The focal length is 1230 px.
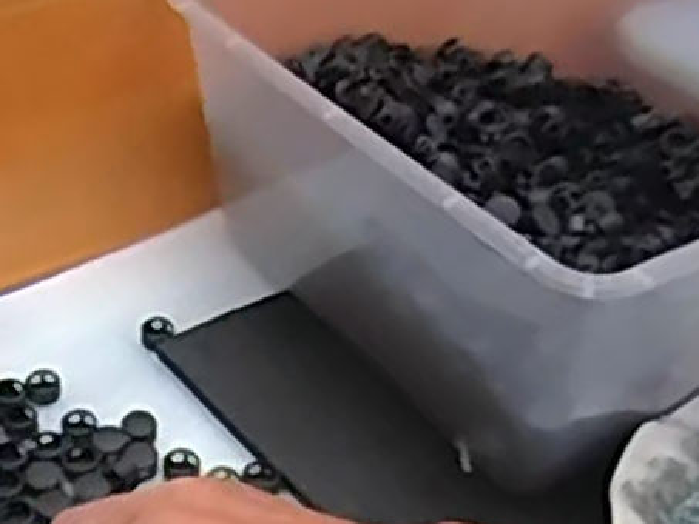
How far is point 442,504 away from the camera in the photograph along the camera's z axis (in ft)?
1.760

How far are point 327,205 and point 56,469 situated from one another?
17.3 cm

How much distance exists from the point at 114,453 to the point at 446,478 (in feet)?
0.486

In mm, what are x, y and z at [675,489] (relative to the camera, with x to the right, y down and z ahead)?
(133, 95, 538)

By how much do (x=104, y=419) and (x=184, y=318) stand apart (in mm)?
93

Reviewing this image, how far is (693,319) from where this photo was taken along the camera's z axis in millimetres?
618

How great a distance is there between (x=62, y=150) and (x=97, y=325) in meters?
0.095

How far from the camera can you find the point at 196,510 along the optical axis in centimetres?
43.0

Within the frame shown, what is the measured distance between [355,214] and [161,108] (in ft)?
0.532

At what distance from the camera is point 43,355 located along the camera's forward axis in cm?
61.6

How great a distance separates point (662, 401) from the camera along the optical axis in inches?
22.80

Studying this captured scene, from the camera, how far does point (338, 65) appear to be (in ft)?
2.180

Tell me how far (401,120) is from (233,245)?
0.130 m

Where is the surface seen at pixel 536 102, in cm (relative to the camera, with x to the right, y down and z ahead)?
(10.1, -8.8, 71.4)

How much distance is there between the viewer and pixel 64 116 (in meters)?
0.632

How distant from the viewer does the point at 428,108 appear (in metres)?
0.630

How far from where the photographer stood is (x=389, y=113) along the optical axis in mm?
608

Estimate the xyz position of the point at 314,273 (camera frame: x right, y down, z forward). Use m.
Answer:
(-0.019, 0.006, 0.621)
